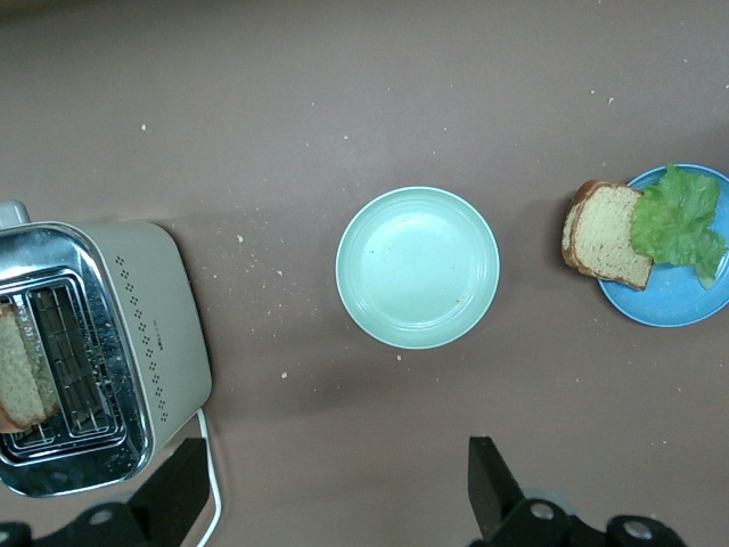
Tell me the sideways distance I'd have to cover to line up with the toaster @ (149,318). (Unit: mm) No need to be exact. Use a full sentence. To be in line with the toaster @ (149,318), the fingertips should slide 206 millimetres to the left.
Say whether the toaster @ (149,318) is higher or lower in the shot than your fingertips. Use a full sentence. In the shot, the toaster @ (149,318) appears higher than the fingertips.
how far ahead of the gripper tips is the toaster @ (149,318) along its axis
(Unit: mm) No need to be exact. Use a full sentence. The approach-axis offset between the TCP and the toaster @ (149,318) is 271 millimetres.
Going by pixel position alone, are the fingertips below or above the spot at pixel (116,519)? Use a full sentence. The fingertips appear above the spot at pixel (116,519) in the photo.
